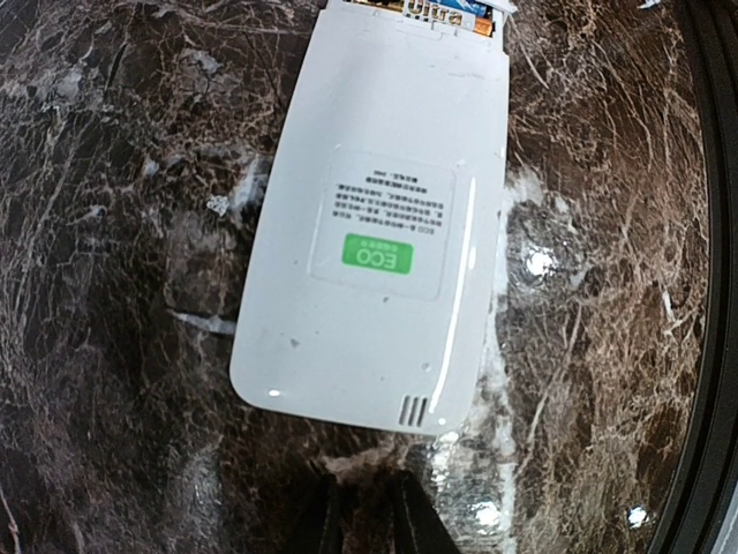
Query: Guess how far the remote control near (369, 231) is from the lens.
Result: 8.4 cm
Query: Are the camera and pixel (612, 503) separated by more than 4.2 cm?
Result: Yes
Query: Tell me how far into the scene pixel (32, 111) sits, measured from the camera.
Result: 9.6 cm
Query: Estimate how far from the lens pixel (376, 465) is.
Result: 9.7 cm
